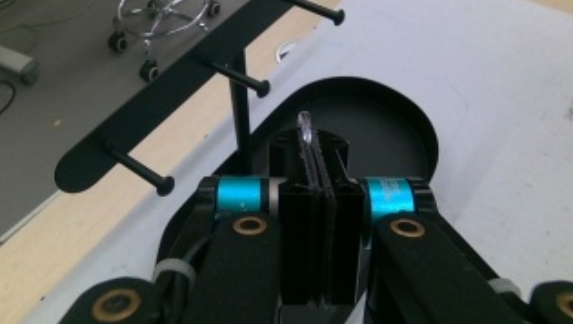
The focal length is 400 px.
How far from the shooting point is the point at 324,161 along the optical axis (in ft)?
0.322

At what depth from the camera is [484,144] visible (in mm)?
390

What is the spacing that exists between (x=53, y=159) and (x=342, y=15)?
121.3cm

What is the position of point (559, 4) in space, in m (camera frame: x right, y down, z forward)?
(0.360, -0.208, 0.526)

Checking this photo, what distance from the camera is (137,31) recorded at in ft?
4.676

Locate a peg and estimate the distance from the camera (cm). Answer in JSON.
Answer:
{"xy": [239, 77], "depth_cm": 19.0}

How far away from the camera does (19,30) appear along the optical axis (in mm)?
1473

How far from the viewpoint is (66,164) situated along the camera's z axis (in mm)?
161

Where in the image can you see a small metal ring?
(304,126)

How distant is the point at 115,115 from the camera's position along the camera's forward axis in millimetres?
170

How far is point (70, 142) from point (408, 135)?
1135 millimetres

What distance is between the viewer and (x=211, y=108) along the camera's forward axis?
1.376ft

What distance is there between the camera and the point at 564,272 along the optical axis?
32.5 cm

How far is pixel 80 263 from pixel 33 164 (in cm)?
102.3

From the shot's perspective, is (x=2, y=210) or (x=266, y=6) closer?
(x=266, y=6)

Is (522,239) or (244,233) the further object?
(522,239)

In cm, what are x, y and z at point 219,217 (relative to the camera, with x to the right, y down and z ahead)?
(-1.5, 1.2, 8.7)

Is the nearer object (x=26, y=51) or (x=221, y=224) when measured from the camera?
(x=221, y=224)

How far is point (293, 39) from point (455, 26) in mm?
197
